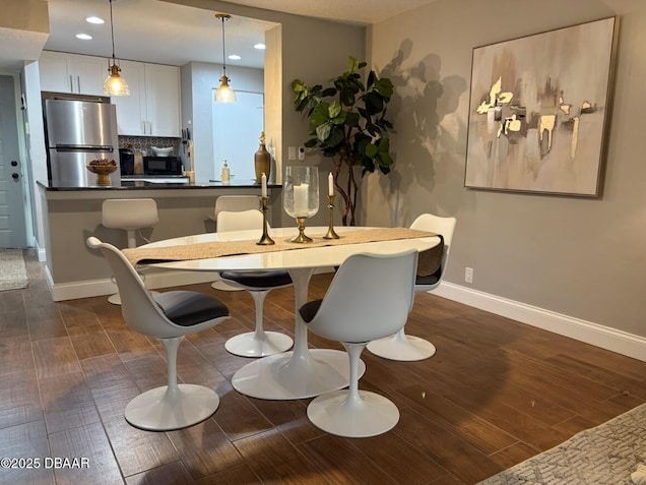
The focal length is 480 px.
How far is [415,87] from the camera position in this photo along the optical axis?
13.9 ft

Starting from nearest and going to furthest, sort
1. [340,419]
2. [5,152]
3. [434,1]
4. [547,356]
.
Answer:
1. [340,419]
2. [547,356]
3. [434,1]
4. [5,152]

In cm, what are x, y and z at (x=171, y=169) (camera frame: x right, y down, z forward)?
(-212, -102, 671)

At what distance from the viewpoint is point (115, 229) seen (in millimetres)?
3938

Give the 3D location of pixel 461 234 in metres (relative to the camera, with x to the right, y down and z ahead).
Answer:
(1.13, -0.07, 3.92)

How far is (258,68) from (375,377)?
5.37 meters

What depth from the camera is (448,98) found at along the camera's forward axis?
392cm

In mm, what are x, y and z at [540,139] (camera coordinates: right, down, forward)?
(1459, -687, 3213)

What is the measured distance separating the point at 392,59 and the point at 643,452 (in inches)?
144

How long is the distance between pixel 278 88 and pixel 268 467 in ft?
11.4

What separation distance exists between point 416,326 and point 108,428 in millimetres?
2070

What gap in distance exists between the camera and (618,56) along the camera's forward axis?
2.80m

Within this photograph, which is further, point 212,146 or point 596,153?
point 212,146

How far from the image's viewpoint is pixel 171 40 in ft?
17.0

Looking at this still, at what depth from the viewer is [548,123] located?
315 cm

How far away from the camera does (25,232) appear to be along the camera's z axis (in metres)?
6.13

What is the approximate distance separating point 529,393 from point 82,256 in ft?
11.2

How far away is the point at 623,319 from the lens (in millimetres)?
2918

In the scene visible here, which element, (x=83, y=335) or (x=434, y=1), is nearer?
(x=83, y=335)

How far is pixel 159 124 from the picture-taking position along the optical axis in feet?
21.7

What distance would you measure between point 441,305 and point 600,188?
1482 mm

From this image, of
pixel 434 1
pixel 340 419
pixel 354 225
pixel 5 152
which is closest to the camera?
pixel 340 419

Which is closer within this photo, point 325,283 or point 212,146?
point 325,283
